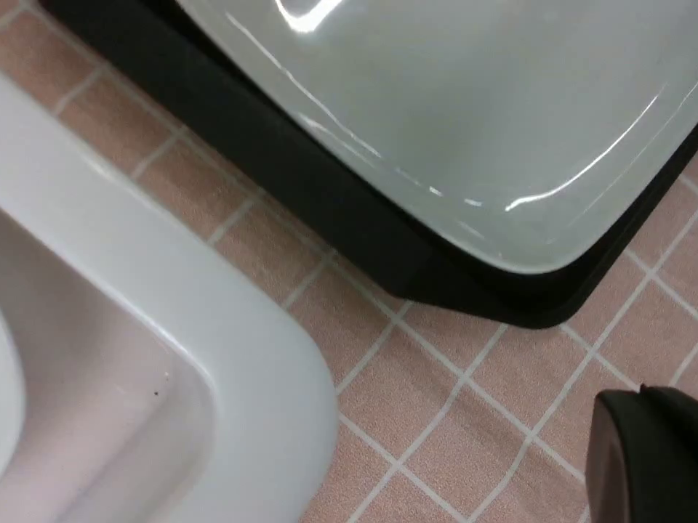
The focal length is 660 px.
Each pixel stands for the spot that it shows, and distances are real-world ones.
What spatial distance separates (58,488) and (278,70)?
182 mm

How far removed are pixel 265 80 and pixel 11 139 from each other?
0.152 metres

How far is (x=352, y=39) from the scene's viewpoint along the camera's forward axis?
285 millimetres

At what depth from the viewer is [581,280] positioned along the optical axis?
27.8 centimetres

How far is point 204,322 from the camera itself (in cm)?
14.0

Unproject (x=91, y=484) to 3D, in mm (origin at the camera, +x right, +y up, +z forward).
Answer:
(-95, -83, 251)

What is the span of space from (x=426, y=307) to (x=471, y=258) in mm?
32

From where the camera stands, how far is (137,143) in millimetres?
268

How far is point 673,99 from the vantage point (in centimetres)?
30.1

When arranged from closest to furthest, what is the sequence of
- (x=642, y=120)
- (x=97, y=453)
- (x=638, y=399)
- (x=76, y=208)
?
1. (x=638, y=399)
2. (x=76, y=208)
3. (x=97, y=453)
4. (x=642, y=120)

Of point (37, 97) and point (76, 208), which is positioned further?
point (37, 97)

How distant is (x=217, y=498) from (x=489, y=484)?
0.166 m

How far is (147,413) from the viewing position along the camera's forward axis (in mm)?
257

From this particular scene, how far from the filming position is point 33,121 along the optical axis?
0.135 metres

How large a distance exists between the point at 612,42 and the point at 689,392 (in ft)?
0.551

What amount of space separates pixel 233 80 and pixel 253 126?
0.066 ft

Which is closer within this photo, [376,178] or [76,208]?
[76,208]

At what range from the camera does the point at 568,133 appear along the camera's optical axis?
0.963 feet

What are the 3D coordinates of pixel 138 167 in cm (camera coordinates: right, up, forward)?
(-8.3, 3.7, 26.7)

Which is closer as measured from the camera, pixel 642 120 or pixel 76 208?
pixel 76 208

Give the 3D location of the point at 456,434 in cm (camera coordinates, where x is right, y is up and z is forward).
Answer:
(4.5, -7.3, 27.4)

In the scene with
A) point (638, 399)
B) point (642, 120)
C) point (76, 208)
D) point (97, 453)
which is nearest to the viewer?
point (638, 399)

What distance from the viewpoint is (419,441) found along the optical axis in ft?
0.889
